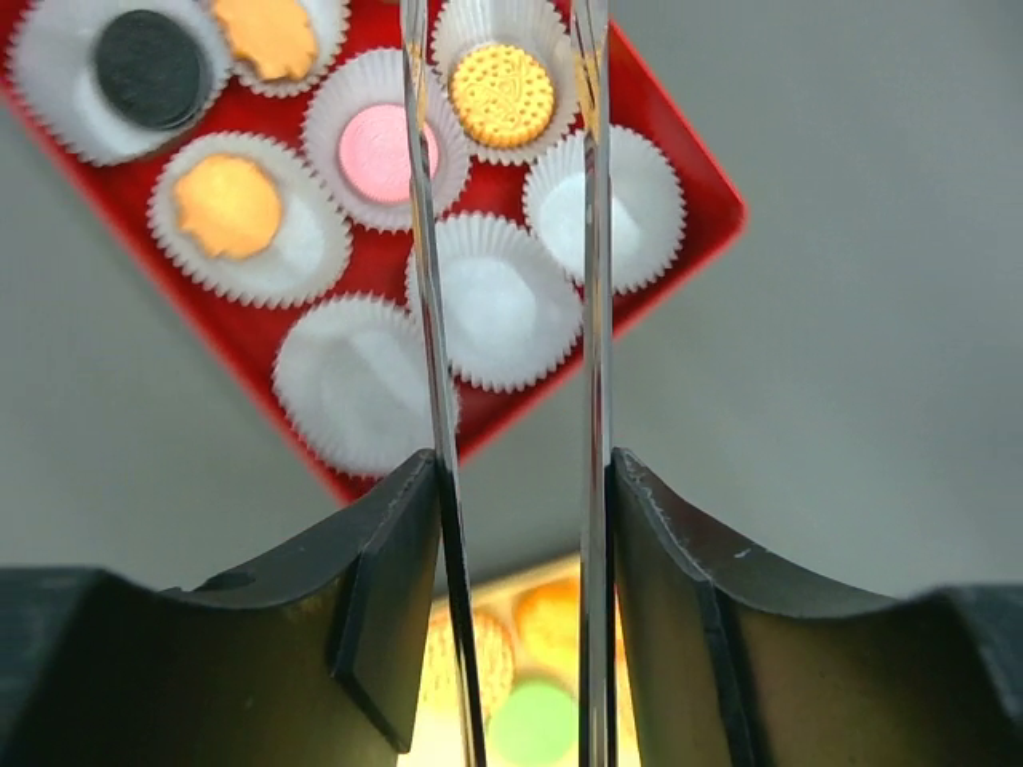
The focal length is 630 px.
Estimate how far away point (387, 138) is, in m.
0.282
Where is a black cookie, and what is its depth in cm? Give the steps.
Pixel: (151, 64)
Edge pixels: (114, 107), (187, 34)
Span in the image = √((187 - 114)² + (107 - 34)²) = 103 px
True span ≈ 4.3 cm
Depth = focal length · true span / span in the image = 630 · 4.3 / 103 = 26.3 cm
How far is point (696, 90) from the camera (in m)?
0.315
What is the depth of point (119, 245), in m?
0.271
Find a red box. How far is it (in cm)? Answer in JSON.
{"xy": [243, 336], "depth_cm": 26.6}
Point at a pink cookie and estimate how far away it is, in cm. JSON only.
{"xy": [374, 136], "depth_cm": 28.1}
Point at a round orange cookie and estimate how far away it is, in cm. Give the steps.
Pixel: (502, 88)
Edge pixels: (480, 48), (527, 143)
Span in the image = √((527 - 480)² + (143 - 48)²) = 106 px
True span ≈ 4.9 cm
Depth = focal length · true span / span in the image = 630 · 4.9 / 106 = 29.1 cm
